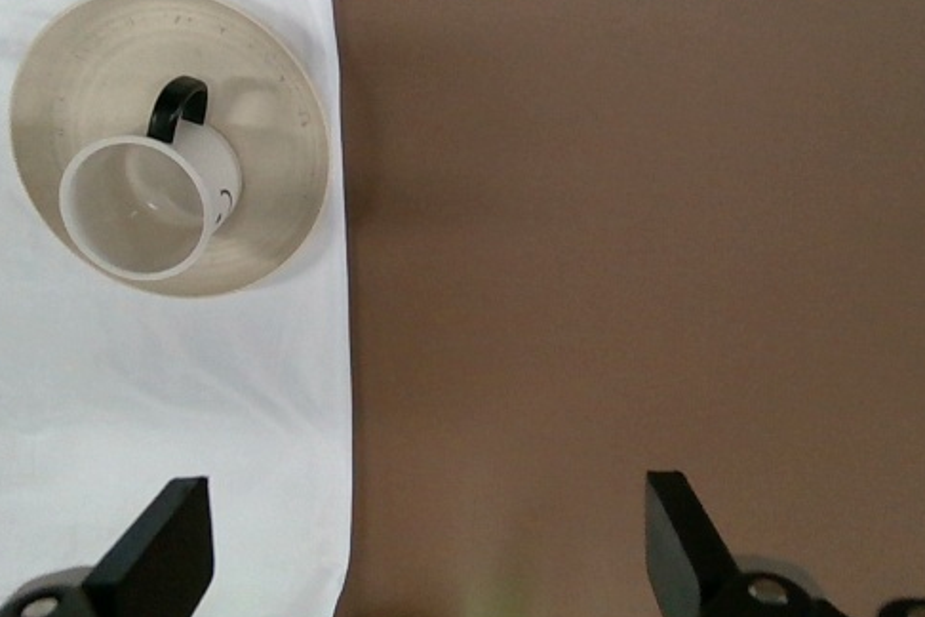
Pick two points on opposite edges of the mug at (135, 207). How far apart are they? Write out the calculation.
True size ≈ 12.0 cm
Opposite edges: (81, 249), (224, 139)
Size in the image = sqrt((224 - 81)^2 + (249 - 139)^2) = 180 px
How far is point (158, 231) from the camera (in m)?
0.55
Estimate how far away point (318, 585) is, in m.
0.67
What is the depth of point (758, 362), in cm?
60.9
